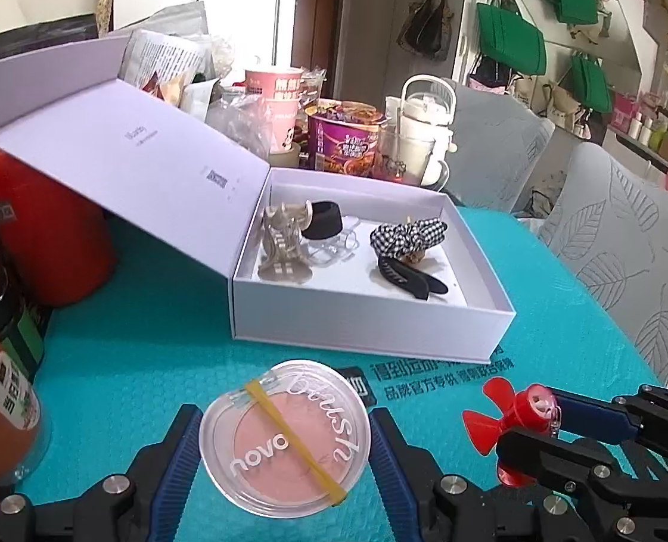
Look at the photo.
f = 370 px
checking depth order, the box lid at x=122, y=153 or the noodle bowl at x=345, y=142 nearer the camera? The box lid.
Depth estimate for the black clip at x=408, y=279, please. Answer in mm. ~348 mm.
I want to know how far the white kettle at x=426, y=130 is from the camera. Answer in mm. ~571 mm.
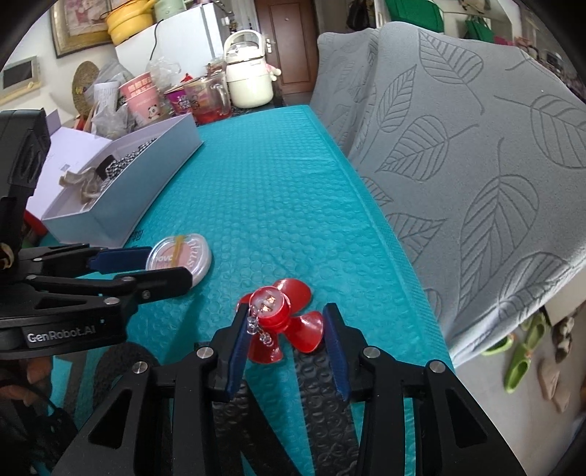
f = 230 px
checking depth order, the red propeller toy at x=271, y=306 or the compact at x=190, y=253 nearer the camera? The red propeller toy.
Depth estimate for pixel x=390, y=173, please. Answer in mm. ~302 mm.
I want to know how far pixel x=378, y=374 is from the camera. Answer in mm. ~63 mm.
